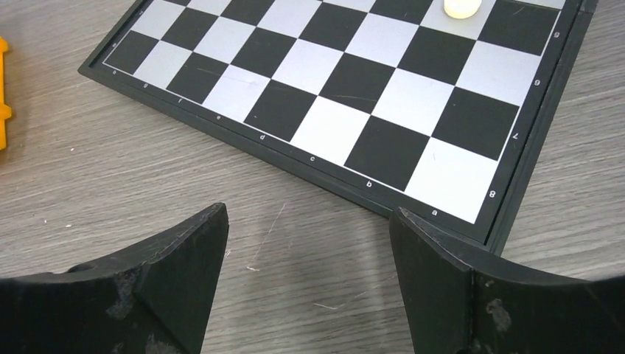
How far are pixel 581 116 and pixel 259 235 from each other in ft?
0.663

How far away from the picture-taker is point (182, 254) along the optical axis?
0.324 ft

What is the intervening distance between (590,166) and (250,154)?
0.630 feet

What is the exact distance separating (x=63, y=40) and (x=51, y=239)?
202 millimetres

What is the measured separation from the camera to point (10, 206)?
240 mm

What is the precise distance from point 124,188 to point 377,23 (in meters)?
0.210

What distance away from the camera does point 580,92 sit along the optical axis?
0.189 meters

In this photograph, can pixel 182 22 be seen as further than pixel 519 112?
Yes

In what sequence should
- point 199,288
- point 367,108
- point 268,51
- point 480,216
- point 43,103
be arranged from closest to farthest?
point 199,288, point 480,216, point 367,108, point 268,51, point 43,103

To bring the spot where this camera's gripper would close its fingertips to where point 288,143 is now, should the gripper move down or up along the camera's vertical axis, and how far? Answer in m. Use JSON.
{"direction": "up", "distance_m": 0.037}

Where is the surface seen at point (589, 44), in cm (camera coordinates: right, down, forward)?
(17.5, -8.5, 20.0)

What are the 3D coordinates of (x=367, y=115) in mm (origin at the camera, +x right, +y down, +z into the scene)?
(31, -37, 186)

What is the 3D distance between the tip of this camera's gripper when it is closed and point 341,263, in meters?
0.046

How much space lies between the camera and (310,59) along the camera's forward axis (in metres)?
0.210

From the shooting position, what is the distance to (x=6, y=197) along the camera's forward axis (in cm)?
24.4

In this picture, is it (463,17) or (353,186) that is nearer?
(353,186)

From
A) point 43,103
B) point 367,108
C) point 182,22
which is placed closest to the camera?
point 367,108

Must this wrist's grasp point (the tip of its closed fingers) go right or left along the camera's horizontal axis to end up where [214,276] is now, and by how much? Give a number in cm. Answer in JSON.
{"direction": "left", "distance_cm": 3.8}

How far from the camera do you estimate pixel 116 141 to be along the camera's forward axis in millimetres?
244

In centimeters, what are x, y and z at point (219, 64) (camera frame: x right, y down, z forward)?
(-6.7, -8.0, 22.4)

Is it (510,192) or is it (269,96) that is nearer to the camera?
(510,192)

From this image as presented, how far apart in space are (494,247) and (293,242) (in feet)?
0.343

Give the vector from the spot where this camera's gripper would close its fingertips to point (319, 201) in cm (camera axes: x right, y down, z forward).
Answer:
(0.6, -0.2, 4.5)

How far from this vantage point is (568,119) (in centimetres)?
18.4

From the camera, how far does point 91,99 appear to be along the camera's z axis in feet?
0.875

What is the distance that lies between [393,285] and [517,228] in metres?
0.073

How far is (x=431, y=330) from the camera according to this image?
9.8cm
